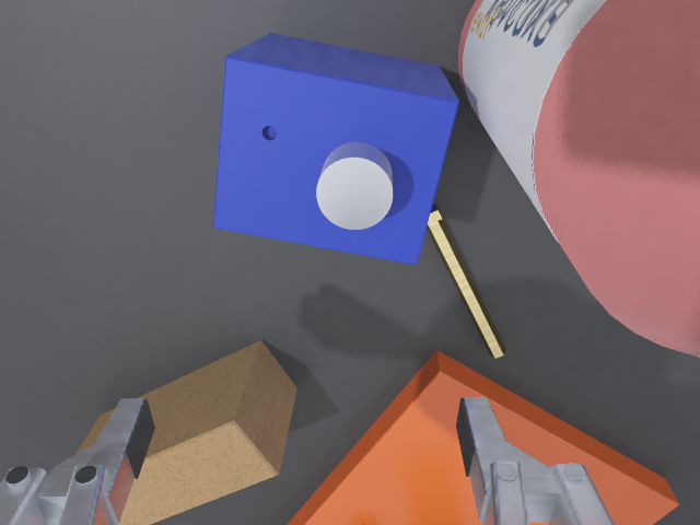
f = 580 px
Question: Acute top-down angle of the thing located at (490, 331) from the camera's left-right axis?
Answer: 62 degrees

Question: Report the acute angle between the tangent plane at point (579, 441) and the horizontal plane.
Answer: 90 degrees

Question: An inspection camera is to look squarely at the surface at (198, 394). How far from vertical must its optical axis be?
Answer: 90 degrees

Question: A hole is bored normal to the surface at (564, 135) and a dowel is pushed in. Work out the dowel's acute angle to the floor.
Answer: 0 degrees

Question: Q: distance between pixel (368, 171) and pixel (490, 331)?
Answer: 13.2 cm

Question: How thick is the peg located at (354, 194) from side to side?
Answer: 2.0 cm

